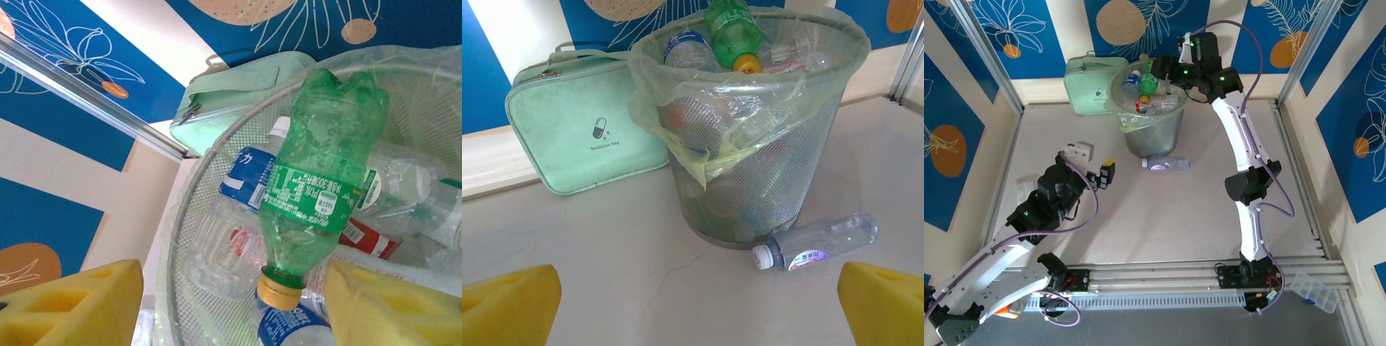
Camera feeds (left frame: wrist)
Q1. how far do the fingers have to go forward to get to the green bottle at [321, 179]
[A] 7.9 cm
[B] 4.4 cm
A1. [A] 7.9 cm

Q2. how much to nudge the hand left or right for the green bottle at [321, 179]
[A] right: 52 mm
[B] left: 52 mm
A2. [A] right: 52 mm

